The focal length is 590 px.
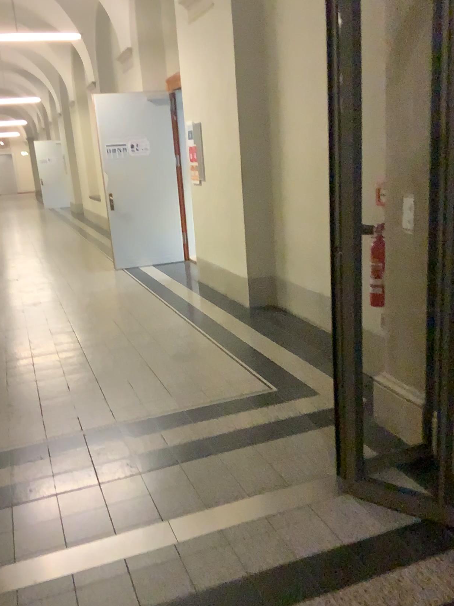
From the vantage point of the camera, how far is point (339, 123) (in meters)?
2.20

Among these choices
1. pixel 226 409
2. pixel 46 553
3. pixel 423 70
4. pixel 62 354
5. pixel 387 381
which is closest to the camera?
pixel 46 553

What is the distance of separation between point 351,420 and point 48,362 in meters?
2.83

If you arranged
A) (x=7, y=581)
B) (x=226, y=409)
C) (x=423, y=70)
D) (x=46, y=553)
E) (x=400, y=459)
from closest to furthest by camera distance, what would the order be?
(x=7, y=581), (x=46, y=553), (x=423, y=70), (x=400, y=459), (x=226, y=409)

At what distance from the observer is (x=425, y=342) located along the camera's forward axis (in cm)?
256

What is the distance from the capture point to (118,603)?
2.03 m

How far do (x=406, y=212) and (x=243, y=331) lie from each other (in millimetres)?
2380

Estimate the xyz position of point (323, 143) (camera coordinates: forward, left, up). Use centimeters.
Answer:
(460, -75, 124)

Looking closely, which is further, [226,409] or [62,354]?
[62,354]

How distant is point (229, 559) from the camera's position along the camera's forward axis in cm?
222

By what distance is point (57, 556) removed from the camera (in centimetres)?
229

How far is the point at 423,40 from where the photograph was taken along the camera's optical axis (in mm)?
2487

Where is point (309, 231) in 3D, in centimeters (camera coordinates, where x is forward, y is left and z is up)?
(489, -68, 59)

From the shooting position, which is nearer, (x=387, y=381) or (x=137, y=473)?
(x=137, y=473)

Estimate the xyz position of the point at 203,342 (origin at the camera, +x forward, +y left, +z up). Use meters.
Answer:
(4.74, 0.19, -0.32)

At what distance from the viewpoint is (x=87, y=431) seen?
337cm

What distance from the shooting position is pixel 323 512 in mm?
2479

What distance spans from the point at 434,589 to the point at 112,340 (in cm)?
346

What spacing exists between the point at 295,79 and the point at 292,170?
0.72 m

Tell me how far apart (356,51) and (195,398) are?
7.58 ft

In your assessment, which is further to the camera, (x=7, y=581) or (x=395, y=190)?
(x=395, y=190)

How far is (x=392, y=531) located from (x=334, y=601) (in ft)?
1.48

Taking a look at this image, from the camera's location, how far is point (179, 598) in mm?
2040
